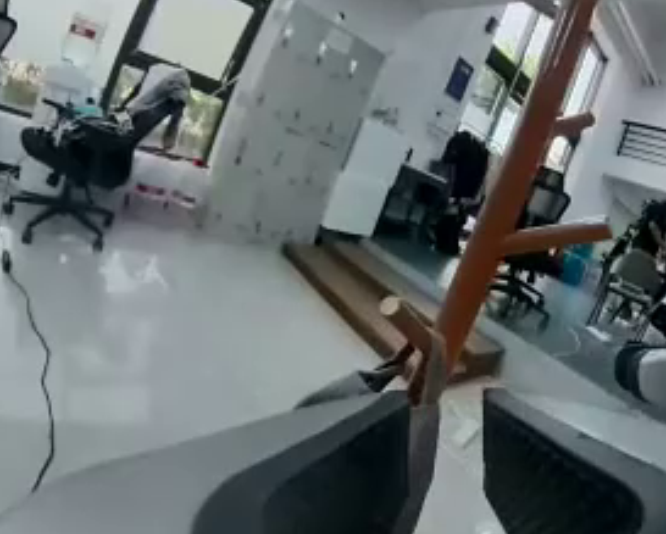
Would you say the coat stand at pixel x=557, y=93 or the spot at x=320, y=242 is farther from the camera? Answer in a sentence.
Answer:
Of the coat stand at pixel x=557, y=93 and the spot at x=320, y=242, the camera is farther from the spot at x=320, y=242.
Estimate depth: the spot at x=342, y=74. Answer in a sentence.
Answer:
The spot at x=342, y=74 sits 277.8 centimeters from the camera.
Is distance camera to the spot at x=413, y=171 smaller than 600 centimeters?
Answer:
Yep
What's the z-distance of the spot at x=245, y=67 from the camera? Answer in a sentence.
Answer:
The spot at x=245, y=67 appears at a camera distance of 306.7 centimeters.
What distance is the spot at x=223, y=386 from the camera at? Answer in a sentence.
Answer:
Seen from the camera, the spot at x=223, y=386 lies at a depth of 155.4 centimeters.
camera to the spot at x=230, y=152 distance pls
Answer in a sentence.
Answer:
In camera coordinates, the spot at x=230, y=152 has a depth of 277.2 centimeters.
